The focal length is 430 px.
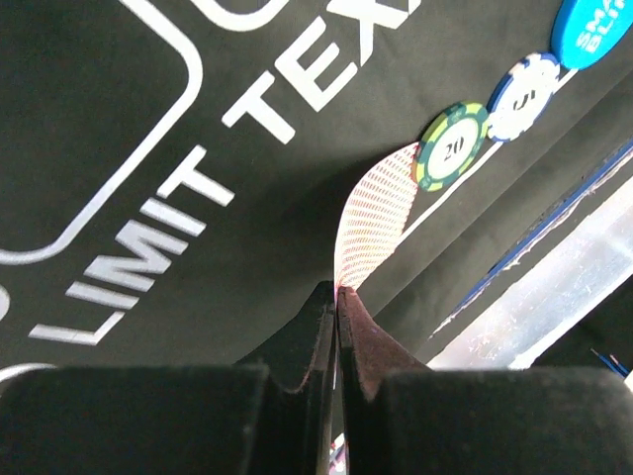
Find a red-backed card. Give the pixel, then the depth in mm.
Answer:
[373,223], 174 mm

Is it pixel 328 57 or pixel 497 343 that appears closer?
pixel 328 57

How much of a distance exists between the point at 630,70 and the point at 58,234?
270 mm

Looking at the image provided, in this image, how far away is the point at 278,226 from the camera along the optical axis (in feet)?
0.506

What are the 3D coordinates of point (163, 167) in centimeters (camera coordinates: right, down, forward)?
(-4.0, -1.8, 11.6)

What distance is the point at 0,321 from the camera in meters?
0.122

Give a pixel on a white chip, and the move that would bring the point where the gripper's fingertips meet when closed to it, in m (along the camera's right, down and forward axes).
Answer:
(522, 96), offset (0.080, -0.078, 0.025)

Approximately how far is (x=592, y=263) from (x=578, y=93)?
1.100ft

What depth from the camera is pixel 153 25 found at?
0.092m

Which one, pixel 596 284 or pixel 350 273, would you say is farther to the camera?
pixel 596 284

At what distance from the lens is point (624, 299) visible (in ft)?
2.902

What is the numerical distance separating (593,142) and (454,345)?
207 millimetres

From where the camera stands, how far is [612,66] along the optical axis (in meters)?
0.201

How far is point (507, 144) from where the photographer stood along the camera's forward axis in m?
0.199

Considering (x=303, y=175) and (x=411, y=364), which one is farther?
(x=303, y=175)

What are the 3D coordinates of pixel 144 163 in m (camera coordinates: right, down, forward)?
(-0.044, -0.019, 0.113)

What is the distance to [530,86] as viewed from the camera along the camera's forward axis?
0.171 meters

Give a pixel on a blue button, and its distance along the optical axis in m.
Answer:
(593, 25), 0.162 m

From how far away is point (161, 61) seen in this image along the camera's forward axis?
9.8 centimetres

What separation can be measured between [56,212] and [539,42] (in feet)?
0.570
